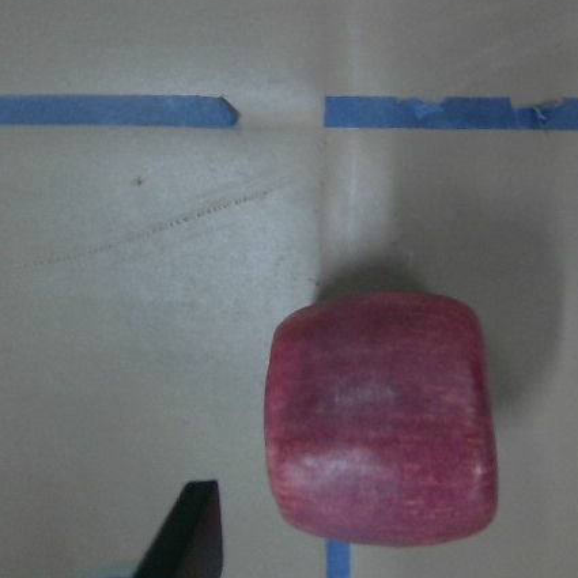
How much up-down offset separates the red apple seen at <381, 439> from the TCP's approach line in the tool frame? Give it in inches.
up: 0.5 inches
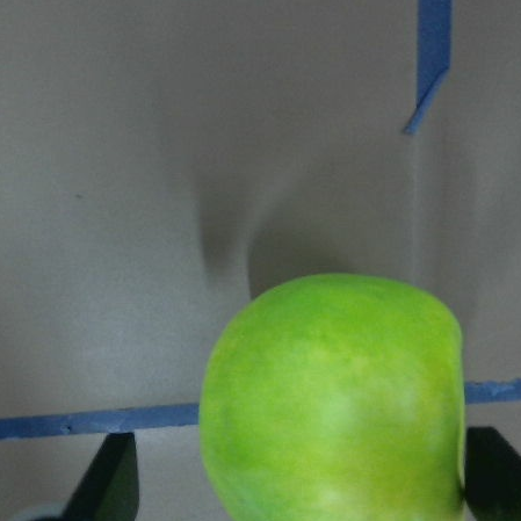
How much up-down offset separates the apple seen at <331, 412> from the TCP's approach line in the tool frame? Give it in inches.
up: 0.9 inches
